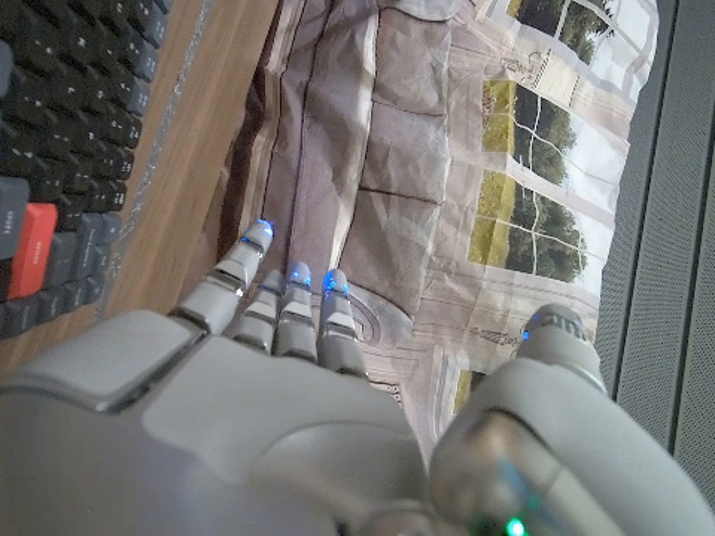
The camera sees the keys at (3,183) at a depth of 11.7 cm.
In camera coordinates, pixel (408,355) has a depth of 61.1 cm.
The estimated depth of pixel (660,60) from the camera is 155.3 cm.
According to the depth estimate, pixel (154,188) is 29.7 cm from the camera.
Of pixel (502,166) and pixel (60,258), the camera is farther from pixel (502,166).
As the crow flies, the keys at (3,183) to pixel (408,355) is 57.2 cm.
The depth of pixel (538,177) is 66.7 cm.
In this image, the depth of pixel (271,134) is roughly 55.7 cm.
